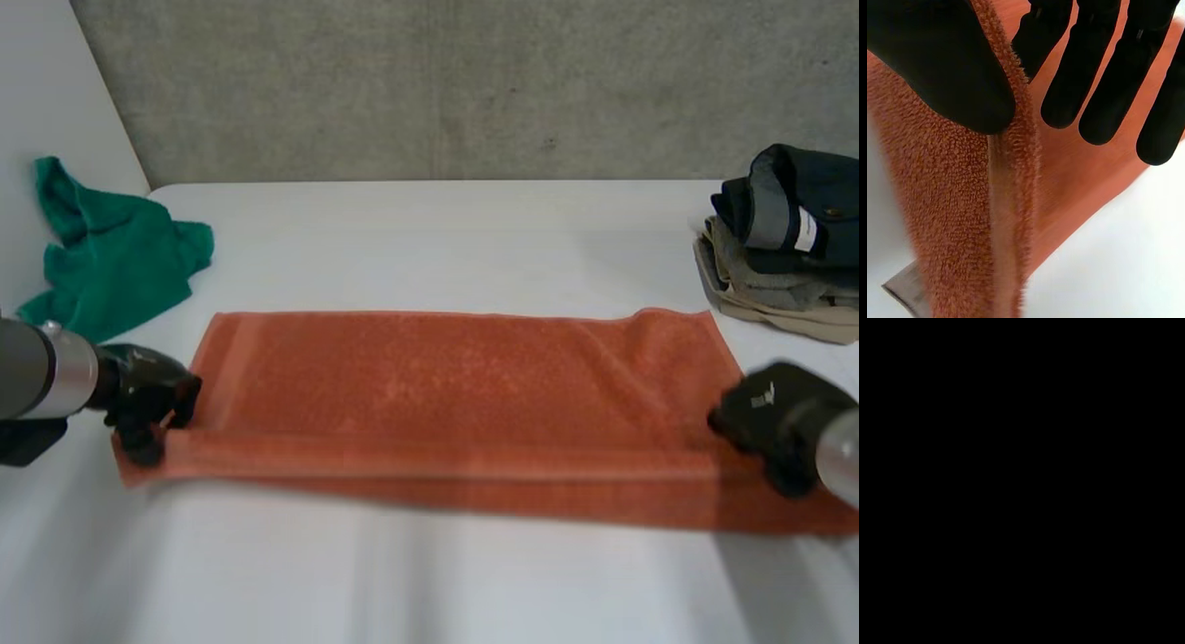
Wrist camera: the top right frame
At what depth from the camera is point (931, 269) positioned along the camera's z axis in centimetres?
16.3

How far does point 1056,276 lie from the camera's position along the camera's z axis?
200 millimetres

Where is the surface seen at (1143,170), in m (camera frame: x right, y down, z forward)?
(0.097, 0.009, 0.257)

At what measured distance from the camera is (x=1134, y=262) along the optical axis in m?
0.233

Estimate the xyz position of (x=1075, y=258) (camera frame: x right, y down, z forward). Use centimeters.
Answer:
(3.2, 6.5, 20.9)

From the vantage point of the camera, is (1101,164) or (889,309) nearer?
(889,309)

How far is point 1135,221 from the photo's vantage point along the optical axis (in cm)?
24.2

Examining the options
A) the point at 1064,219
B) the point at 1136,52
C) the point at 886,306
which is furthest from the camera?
the point at 1064,219

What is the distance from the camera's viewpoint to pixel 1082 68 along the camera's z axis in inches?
5.08

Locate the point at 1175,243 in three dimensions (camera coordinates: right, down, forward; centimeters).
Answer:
(12.5, 7.1, 25.8)

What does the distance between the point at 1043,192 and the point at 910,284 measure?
9.1cm

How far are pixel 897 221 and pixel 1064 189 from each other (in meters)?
0.103

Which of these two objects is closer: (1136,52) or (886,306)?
(1136,52)

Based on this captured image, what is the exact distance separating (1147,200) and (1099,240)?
0.061 metres

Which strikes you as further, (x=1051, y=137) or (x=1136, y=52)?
(x=1051, y=137)

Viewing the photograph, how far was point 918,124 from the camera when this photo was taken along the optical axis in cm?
17.0

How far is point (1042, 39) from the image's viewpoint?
130 millimetres

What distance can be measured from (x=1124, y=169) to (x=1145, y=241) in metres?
0.058

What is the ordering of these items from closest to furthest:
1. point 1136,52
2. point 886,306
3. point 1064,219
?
point 1136,52, point 886,306, point 1064,219

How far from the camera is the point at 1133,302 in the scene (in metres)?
0.224

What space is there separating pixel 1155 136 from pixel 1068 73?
0.142 ft

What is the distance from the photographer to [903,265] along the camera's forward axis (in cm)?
16.5

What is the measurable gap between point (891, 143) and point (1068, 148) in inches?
4.46
